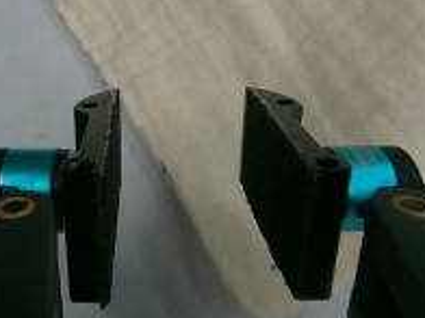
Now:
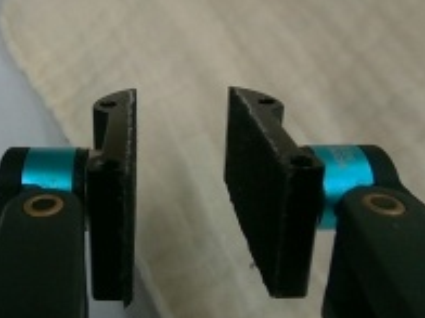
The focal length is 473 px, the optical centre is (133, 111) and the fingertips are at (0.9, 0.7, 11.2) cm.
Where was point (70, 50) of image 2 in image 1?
out of view
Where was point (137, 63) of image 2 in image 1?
[170, 8]
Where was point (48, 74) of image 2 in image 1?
[86, 19]
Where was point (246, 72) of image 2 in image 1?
[278, 8]
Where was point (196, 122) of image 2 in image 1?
[229, 61]
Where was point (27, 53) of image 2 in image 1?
out of view
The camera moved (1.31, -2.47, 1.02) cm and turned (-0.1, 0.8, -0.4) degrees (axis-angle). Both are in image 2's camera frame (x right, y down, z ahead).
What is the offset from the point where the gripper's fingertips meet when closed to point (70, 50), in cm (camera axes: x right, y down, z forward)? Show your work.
Same point in image 1: out of view, so can't triangulate
Depth ≈ 15.3 cm
Right of the camera = (x - centre x) × depth / focal length = (70 - 133) × 15.3 / 473 = -2.0 cm
Down from the camera = (y - centre y) × depth / focal length = (50 - 111) × 15.3 / 473 = -2.0 cm
Offset = (right, down, depth) - fingertips = (-2.0, -2.0, 15.3) - (0.9, 0.7, 11.2) = (-2.9, -2.7, 4.1) cm
Would the fingertips close on that exact spot? no
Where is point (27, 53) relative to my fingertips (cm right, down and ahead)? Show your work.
Same point in image 1: out of view, so can't triangulate
Depth ≈ 15.3 cm
Right of the camera = (x - centre x) × depth / focal length = (27 - 133) × 15.3 / 473 = -3.4 cm
Down from the camera = (y - centre y) × depth / focal length = (53 - 111) × 15.3 / 473 = -1.9 cm
Offset = (right, down, depth) - fingertips = (-3.4, -1.9, 15.3) - (0.9, 0.7, 11.2) = (-4.3, -2.6, 4.1) cm
Would the fingertips close on that exact spot? no
